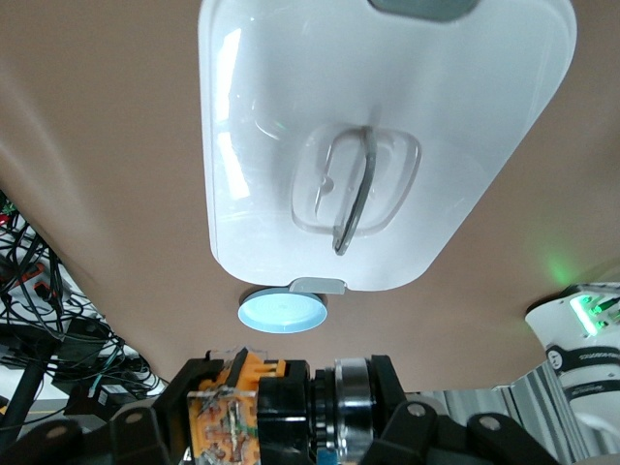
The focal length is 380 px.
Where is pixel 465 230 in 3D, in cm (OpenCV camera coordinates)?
(24.6, -0.6, 60.1)

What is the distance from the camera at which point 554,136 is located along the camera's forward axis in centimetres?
46.5

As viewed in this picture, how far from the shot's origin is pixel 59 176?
47.9 cm

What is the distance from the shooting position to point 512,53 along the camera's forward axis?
0.224 metres

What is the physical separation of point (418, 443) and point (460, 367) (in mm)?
1167

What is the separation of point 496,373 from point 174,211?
43.82 inches

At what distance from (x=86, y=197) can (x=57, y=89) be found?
16.1cm

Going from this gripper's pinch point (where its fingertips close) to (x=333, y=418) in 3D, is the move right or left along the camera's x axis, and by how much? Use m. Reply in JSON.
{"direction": "right", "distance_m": 0.018}

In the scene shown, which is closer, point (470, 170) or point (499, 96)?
point (499, 96)

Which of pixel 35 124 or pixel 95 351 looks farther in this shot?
pixel 95 351

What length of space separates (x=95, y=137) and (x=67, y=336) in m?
0.602

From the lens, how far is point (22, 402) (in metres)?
0.807

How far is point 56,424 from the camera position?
4.05 inches

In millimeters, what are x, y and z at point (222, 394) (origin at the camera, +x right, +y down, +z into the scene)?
(-31, 55, 127)

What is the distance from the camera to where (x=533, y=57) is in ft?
0.745

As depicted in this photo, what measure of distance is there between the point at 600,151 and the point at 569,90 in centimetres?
12.4

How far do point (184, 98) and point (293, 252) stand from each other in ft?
0.675

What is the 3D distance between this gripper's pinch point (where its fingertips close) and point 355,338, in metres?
0.789

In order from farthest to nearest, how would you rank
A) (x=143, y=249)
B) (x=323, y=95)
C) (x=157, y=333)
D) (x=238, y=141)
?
1. (x=157, y=333)
2. (x=143, y=249)
3. (x=238, y=141)
4. (x=323, y=95)

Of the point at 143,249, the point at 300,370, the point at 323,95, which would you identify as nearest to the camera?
the point at 300,370

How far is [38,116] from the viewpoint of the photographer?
411 millimetres

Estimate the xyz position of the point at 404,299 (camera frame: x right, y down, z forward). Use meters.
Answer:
(0.191, 0.136, 0.776)

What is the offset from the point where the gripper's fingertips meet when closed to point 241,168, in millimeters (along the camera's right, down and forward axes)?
(-43, -111, 125)

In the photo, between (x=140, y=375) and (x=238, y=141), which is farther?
(x=140, y=375)

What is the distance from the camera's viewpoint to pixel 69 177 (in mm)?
481

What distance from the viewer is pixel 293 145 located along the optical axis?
275mm

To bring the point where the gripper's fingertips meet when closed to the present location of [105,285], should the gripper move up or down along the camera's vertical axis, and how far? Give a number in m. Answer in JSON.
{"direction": "down", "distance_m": 0.034}
